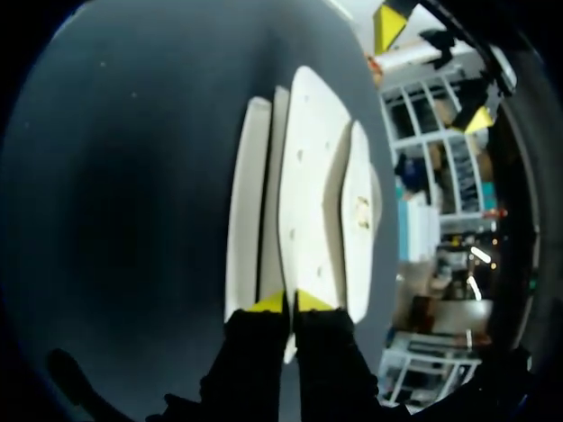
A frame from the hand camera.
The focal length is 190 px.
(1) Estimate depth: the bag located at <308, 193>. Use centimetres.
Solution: It's roughly 11.7cm from the lens.
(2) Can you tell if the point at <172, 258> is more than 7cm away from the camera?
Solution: Yep.
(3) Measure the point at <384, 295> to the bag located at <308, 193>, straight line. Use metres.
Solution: Looks like 0.343m.
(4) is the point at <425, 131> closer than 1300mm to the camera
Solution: Nope.
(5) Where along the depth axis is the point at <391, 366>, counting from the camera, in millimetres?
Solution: It's roughly 2139mm from the lens.
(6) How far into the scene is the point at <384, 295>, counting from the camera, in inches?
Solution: Estimated at 13.0in.
